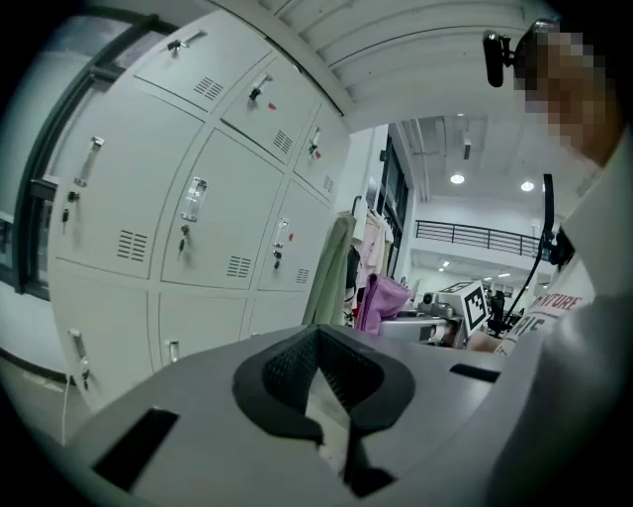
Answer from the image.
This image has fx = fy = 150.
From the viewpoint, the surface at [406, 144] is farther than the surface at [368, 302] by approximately 340 centimetres.
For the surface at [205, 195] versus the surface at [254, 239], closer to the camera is the surface at [205, 195].
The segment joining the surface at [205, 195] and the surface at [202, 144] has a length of 14 centimetres.
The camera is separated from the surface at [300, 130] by 49 centimetres.
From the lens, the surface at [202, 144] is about 28 centimetres away.
